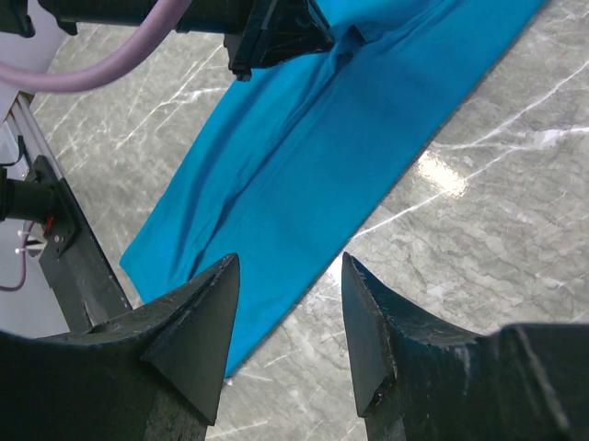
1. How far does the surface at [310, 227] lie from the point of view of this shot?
Roughly 35 cm.
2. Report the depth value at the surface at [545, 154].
Somewhere near 26 cm.
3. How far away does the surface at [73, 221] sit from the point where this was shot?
Estimated at 55 cm.
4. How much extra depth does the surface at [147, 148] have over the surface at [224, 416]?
by 12 cm
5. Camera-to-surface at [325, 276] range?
Looks like 34 cm.
